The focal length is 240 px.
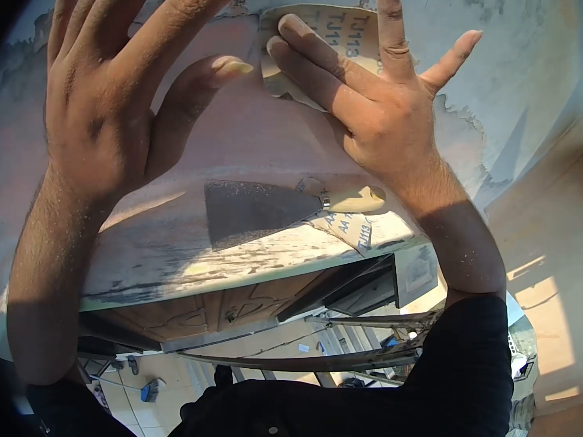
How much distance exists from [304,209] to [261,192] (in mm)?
49

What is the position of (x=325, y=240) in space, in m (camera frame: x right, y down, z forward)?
(0.036, 0.023, 0.254)

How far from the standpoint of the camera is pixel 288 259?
0.234 m

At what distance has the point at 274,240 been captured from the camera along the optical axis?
234mm

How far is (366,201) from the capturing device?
0.269 m

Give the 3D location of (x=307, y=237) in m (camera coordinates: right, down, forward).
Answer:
(0.017, 0.020, 0.248)

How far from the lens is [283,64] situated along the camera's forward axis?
13.8cm

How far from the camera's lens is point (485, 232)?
0.225 m

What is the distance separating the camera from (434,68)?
0.427 ft

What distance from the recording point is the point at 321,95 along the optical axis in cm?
14.9

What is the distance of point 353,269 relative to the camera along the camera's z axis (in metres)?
1.362

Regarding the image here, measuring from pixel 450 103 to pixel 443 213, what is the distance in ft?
0.511

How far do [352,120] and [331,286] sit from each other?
1.506 m

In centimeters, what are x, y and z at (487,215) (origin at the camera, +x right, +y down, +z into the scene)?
(113.4, -1.0, 107.1)

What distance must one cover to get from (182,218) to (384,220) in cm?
24.6

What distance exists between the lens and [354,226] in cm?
27.4
